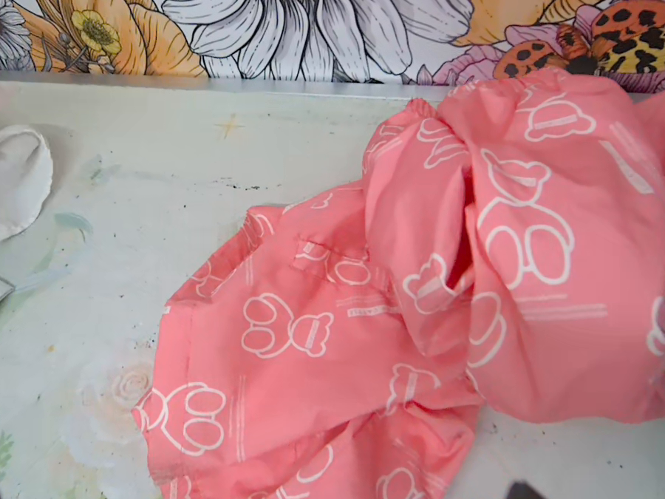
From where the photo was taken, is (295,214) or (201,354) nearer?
(201,354)

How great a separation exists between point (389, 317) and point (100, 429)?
22.4 centimetres

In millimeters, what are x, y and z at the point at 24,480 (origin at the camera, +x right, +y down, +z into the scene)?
(-223, 156, 333)

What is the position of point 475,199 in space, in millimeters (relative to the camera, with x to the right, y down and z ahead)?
(63, -21, 242)

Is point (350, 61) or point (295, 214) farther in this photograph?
point (350, 61)

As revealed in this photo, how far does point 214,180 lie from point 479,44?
0.925 feet

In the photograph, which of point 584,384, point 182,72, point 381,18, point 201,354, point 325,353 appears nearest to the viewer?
point 584,384

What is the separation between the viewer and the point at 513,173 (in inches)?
9.80

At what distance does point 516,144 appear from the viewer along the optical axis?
293 mm

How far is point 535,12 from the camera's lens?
46.6 centimetres

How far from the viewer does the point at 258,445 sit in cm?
30.2

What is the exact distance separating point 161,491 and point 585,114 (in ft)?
1.078

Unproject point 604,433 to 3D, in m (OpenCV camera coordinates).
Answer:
(0.160, 0.104, 0.339)

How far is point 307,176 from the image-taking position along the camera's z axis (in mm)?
465

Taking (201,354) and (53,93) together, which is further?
(53,93)

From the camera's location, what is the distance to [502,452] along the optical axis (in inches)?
13.14

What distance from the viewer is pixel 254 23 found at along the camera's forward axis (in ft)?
1.697

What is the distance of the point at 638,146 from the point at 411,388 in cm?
16.3

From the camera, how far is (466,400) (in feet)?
1.008

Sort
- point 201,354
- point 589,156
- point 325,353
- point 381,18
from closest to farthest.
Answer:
point 589,156 < point 201,354 < point 325,353 < point 381,18

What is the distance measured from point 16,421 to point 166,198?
21.8 cm

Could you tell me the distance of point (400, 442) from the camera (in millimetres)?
322

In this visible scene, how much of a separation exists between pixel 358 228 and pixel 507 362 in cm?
14.7
